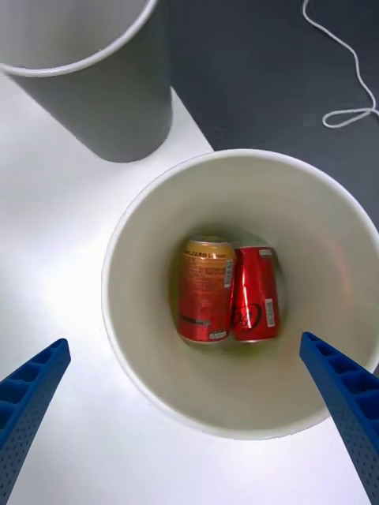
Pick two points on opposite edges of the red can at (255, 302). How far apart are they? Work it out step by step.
Real span ≈ 11.7 cm
Edge pixels: (255, 246), (255, 341)
Apparent span = 341 − 246 = 95 px
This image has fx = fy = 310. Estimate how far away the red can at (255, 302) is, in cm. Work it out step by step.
Depth = focal length × real span ÷ apparent span = 310 × 11.7 ÷ 95 = 38.2 cm
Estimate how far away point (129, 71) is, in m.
0.313
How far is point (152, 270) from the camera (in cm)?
32.9
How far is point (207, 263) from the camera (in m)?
0.346
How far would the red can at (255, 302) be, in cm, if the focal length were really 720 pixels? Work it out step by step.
Depth = focal length × real span ÷ apparent span = 720 × 11.7 ÷ 95 = 88.7 cm
